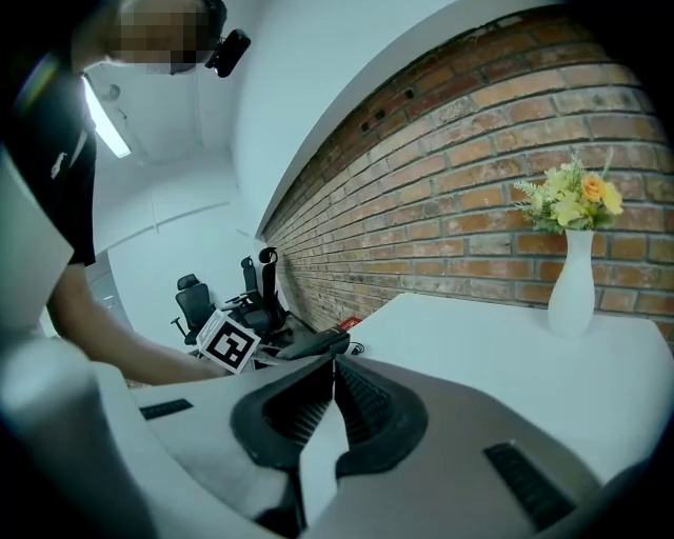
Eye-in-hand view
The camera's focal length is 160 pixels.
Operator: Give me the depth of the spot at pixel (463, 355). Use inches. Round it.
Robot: Approximately 9 inches.
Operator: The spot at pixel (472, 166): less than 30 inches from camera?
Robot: yes
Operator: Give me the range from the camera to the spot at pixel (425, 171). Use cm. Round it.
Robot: The depth is 36 centimetres.
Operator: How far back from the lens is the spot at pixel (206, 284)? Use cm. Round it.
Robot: Around 194 centimetres.
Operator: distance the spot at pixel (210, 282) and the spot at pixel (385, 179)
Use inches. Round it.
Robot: It comes to 101 inches.
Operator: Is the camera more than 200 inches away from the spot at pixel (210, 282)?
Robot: no
